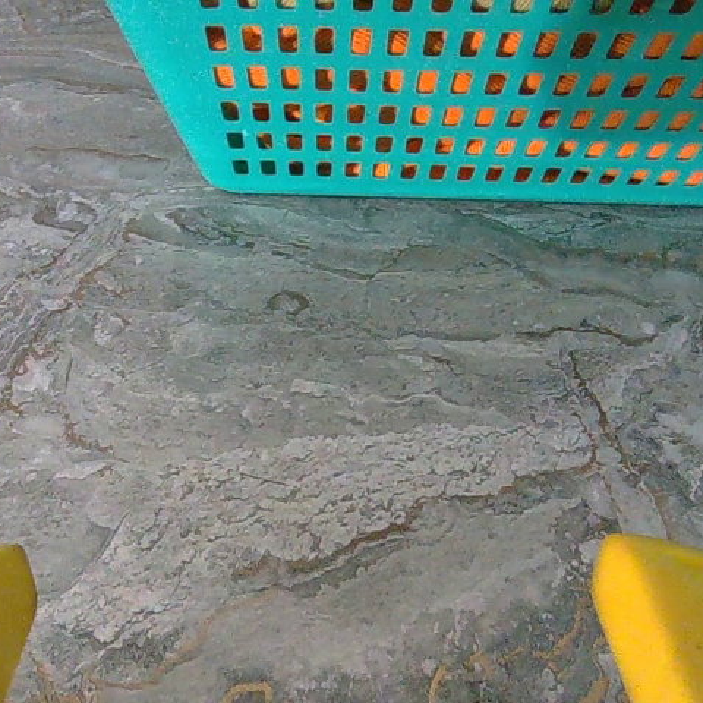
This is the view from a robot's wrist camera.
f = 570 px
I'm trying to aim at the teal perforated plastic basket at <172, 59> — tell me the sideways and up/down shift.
4.2 centimetres to the left; 7.9 centimetres up
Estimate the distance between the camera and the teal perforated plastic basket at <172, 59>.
17.4 centimetres
